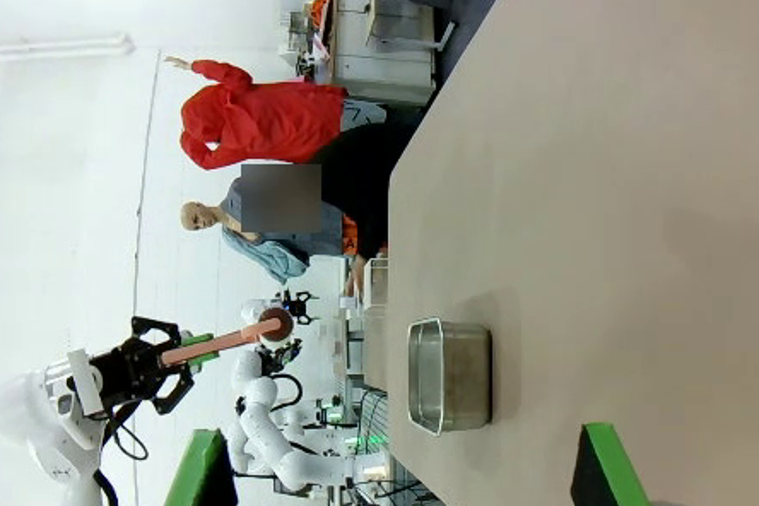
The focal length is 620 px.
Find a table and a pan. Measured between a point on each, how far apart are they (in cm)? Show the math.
Table: pixel (718, 164), depth ≈ 29.9 cm
Pan: pixel (448, 375), depth ≈ 61.4 cm
Gap across the image ≈ 20.2 cm
Depth gap = 61.4 − 29.9 = 31.5 cm
Straight-line distance = √(gap across the image² + depth gap²) = √(20.2² + 31.5²) = 37.4 cm
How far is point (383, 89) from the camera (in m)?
4.24
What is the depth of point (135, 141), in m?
4.53
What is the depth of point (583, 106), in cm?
45.2
